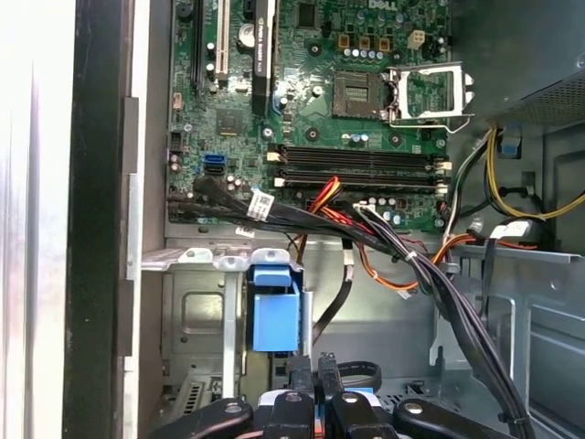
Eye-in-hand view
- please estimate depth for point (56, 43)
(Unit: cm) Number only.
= 14.1
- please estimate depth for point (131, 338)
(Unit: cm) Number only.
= 15.0
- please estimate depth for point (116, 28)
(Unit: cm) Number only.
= 14.4
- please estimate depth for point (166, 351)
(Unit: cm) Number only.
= 30.6
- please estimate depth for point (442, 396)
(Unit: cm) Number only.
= 32.2
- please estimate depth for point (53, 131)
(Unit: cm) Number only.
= 14.1
